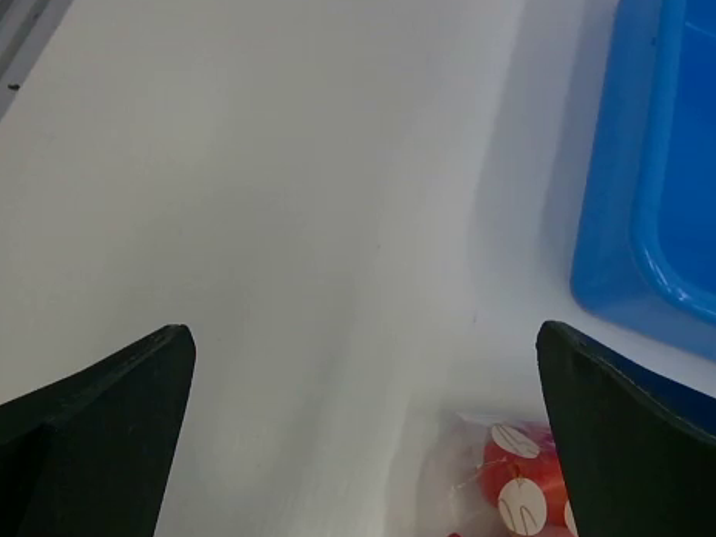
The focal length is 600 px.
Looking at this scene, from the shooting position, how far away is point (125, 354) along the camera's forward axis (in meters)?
0.121

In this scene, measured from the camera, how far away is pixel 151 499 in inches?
4.85

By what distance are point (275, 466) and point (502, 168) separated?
28.2 centimetres

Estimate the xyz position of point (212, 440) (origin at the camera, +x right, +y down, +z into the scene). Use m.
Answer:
(-0.089, 0.104, 0.366)

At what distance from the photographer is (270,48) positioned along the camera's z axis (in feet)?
1.515

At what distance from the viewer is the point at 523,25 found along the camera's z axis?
0.533 m

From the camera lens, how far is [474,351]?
42.5cm

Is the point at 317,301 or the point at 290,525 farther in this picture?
the point at 317,301

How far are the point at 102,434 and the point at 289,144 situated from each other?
359 mm

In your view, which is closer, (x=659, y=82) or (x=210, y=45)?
(x=659, y=82)

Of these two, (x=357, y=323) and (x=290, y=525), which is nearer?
(x=290, y=525)

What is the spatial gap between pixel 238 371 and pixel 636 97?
0.337 meters

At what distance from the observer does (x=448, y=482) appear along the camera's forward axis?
0.393 meters

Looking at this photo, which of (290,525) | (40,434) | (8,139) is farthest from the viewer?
(8,139)

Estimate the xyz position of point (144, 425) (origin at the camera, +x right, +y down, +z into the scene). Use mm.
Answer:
(-42, 31, 118)

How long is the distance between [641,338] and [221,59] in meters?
0.383

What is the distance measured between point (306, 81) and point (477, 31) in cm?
16.6

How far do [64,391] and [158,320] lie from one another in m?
0.290

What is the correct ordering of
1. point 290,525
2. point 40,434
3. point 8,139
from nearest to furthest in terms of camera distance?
1. point 40,434
2. point 290,525
3. point 8,139

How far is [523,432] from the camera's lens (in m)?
0.367

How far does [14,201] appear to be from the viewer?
381 mm

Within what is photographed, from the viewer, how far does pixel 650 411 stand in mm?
90

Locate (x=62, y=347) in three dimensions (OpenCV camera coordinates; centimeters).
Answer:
(-17.8, 4.8, 36.2)
